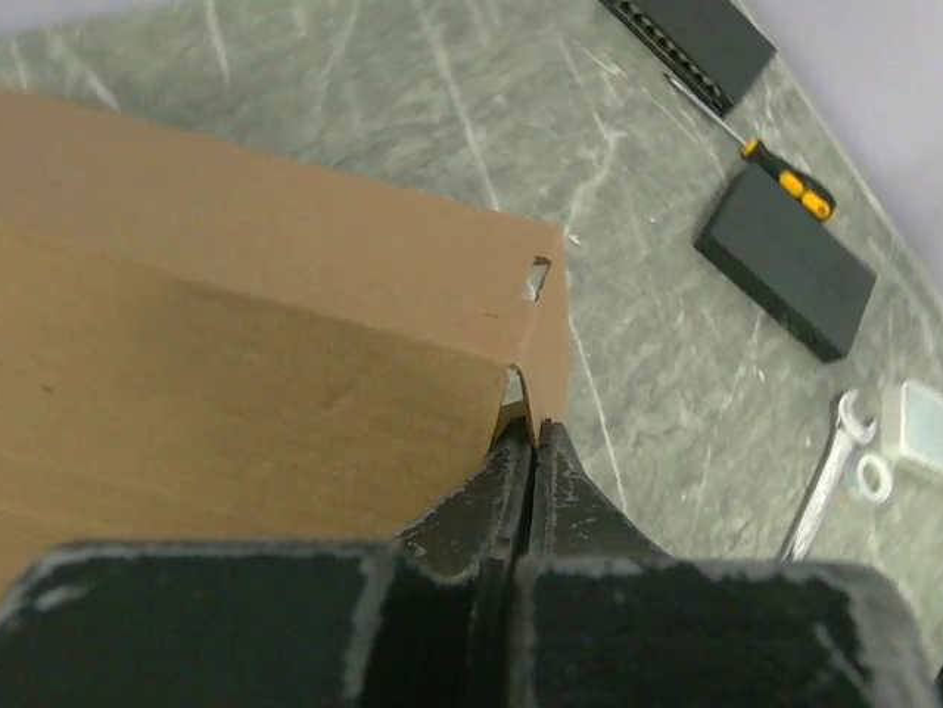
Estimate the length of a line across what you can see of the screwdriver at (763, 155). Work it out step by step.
Real span ≈ 19.6 cm
Opposite edges: (665, 73), (833, 213)
Apparent span = √((833 − 665)² + (213 − 73)²) = 219 px
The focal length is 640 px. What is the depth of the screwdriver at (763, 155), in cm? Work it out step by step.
Distance = focal length × real span ÷ apparent span = 640 × 19.6 ÷ 219 = 57.3 cm
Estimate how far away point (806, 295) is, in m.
0.530
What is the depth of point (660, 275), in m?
0.502
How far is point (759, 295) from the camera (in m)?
0.527
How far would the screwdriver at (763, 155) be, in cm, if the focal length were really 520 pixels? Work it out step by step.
Distance = focal length × real span ÷ apparent span = 520 × 19.6 ÷ 219 = 46.5 cm
